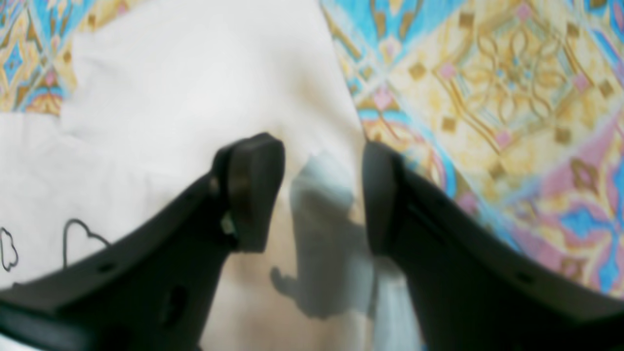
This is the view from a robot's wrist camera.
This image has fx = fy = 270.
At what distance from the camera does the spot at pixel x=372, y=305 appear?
Around 156 mm.
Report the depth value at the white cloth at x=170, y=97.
Around 176 mm.
